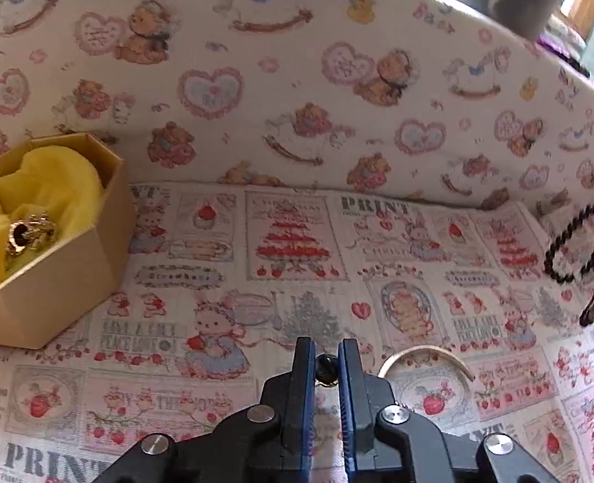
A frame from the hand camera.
how much farther is pixel (517, 341) compared to the small dark bead at (325, 367)
=> 52 mm
Who's farther from the camera here, pixel (333, 458) or pixel (266, 73)?
=> pixel (266, 73)
Pixel (333, 458) is how far from the small dark bead at (325, 367)?
=> 41 mm
Which is at a greater distance from the camera, pixel (387, 146) or pixel (114, 449)?
=> pixel (387, 146)
Give me the range from the camera to pixel (310, 115).
=> 189 mm
For the log: distance between pixel (387, 146) and pixel (266, 73)?
=> 92 mm
Estimate, in the real 3D scene, the distance from pixel (310, 115) to pixel (517, 341).
=> 183 mm
I'm wondering how far pixel (427, 71) is from pixel (114, 449).
=> 240 mm
